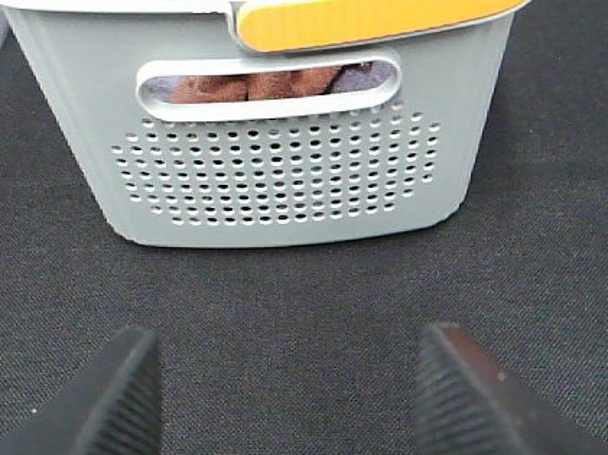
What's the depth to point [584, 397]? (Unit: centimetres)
37.8 cm
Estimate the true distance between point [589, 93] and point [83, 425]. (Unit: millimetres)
500 mm
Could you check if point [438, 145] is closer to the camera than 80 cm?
Yes
